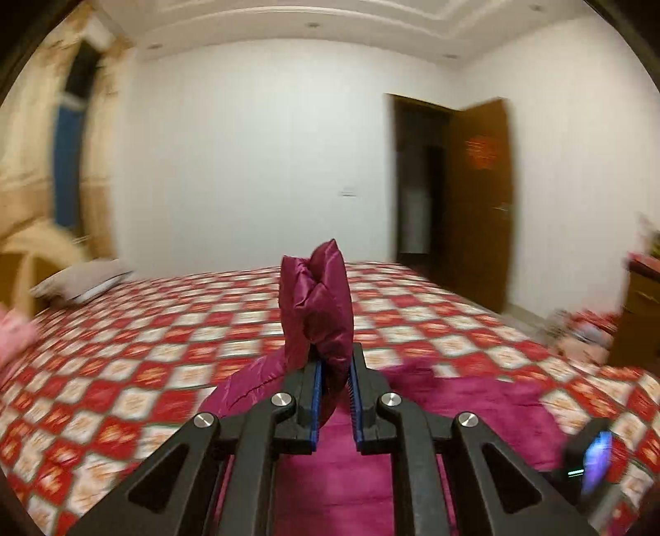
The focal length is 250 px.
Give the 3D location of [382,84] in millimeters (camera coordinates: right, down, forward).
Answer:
(481, -1985, 1908)

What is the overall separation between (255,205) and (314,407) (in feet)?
6.91

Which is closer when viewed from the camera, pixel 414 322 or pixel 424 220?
pixel 414 322

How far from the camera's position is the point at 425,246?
4096mm

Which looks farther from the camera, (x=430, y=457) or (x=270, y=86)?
(x=270, y=86)

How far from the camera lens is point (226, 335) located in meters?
0.59

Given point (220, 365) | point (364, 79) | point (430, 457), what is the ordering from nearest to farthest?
point (430, 457), point (220, 365), point (364, 79)

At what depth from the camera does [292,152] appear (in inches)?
75.42

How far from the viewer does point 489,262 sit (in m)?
2.09

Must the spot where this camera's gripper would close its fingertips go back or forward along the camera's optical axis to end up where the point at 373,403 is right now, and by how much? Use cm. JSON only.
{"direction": "back", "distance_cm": 5.8}

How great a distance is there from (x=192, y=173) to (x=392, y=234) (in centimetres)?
189.2

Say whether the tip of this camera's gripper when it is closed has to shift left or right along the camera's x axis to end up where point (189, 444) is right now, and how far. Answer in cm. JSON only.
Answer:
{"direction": "left", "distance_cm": 3.8}

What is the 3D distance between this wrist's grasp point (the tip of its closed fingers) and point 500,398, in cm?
34.2

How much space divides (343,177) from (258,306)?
5.489ft

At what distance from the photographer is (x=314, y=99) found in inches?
71.65

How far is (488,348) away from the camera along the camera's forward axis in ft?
1.59

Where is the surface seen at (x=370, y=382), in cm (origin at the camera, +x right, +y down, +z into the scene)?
(1.3, 3.5, 8.4)

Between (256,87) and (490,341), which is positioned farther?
(256,87)

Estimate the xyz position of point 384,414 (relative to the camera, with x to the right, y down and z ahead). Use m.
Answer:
(0.015, 0.040, 0.069)

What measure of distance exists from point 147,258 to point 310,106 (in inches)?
77.37

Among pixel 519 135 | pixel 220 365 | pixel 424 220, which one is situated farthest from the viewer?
pixel 424 220

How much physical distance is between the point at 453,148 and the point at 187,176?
2630 mm

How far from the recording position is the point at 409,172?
3.68 meters

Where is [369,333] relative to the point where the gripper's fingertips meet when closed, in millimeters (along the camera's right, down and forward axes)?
(87, 84, 469)

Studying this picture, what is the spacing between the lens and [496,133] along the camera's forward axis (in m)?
1.64

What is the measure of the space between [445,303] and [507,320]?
1597 millimetres

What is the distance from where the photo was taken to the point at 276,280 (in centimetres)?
107.6
